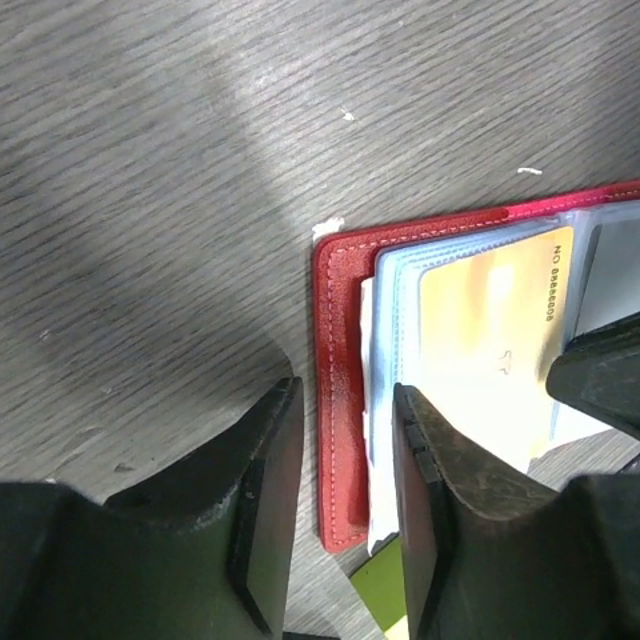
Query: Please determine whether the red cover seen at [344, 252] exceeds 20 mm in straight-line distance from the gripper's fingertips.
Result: Yep.
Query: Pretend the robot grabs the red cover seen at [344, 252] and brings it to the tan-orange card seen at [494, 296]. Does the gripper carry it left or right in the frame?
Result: Right.
